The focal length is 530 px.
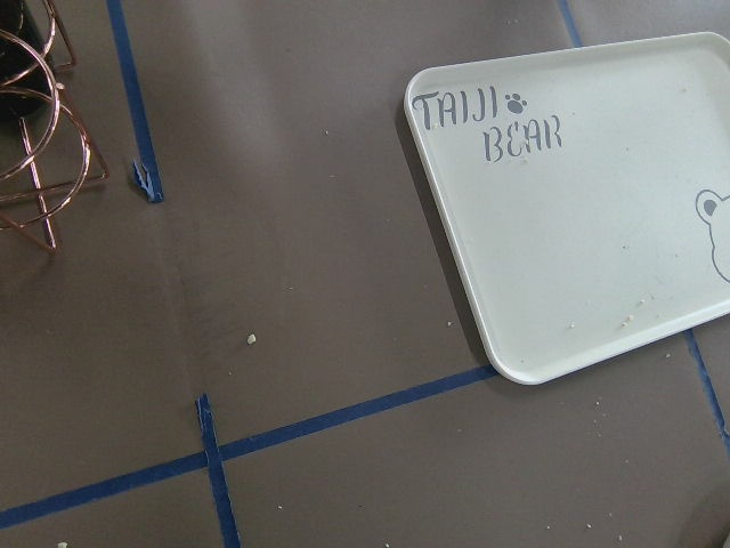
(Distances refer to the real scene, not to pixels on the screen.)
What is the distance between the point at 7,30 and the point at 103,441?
0.246m

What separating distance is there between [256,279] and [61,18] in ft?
0.750

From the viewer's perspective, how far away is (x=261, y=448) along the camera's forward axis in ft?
1.148

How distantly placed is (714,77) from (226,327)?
532 mm

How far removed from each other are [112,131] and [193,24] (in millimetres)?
107

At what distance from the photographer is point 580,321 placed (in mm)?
430

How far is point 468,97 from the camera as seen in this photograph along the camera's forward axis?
0.450 meters

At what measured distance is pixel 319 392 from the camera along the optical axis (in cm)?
36.8

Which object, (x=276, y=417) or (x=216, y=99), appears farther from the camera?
(x=216, y=99)

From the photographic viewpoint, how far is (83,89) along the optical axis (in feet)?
1.217

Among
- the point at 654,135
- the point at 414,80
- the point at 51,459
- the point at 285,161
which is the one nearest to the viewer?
the point at 51,459

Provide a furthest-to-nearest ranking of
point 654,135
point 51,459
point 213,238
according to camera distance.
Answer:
point 654,135 → point 213,238 → point 51,459

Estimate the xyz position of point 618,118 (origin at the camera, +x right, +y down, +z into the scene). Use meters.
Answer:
(0.233, -0.146, 0.487)

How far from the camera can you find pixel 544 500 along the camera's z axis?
0.392 m

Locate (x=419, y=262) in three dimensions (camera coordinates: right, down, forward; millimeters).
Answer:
(41, -12, 407)

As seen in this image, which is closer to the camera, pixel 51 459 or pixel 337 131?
pixel 51 459

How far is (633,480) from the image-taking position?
41.4 centimetres

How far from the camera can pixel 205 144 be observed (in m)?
0.385

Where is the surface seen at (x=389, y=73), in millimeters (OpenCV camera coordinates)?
(20, -167, 437)

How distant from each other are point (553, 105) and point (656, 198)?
0.412 ft

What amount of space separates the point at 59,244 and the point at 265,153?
15.2 centimetres

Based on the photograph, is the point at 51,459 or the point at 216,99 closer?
the point at 51,459

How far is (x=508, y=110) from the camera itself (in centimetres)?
45.7
